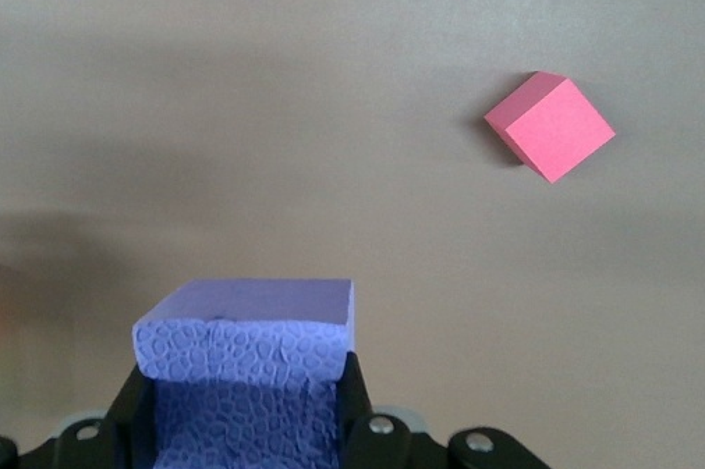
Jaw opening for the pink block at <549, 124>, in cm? Approximately 6.3 cm.
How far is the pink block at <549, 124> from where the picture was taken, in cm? Approximately 40.7 cm.
